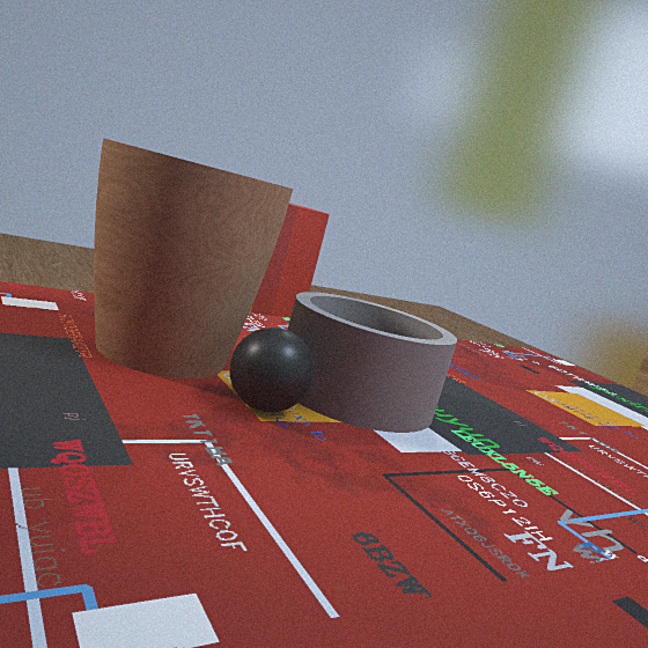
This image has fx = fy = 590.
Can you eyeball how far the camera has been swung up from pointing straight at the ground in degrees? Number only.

78

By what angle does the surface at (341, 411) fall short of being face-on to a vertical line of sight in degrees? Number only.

90

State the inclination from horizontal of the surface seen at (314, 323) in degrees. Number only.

90

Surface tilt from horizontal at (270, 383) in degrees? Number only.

89

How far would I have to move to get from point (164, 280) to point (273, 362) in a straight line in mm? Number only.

63

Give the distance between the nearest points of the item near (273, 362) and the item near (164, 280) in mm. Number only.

16

